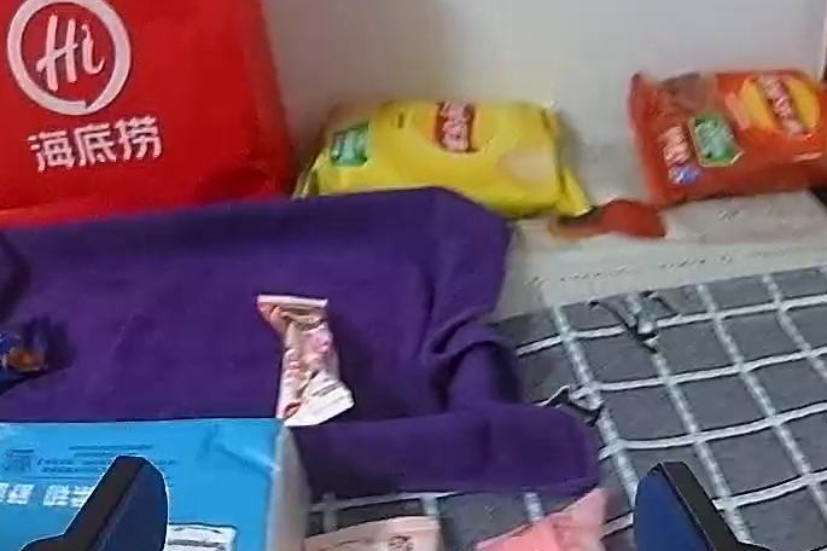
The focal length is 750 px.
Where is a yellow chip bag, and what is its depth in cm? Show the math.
Position in the image: (496, 152)
Edges: (317, 156), (563, 161)
Size in pixels = sqrt((563 - 317)^2 + (161 - 156)^2) = 246 px
Real size ≈ 16.4 cm
Depth = focal length * real size / size in pixels = 750 * 16.4 / 246 = 50.0 cm
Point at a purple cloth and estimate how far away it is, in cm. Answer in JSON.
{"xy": [141, 309], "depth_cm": 43.3}
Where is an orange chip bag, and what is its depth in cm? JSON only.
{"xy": [711, 135], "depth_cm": 48.7}
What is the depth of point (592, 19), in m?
0.524
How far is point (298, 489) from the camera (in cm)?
28.5
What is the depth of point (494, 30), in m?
0.525
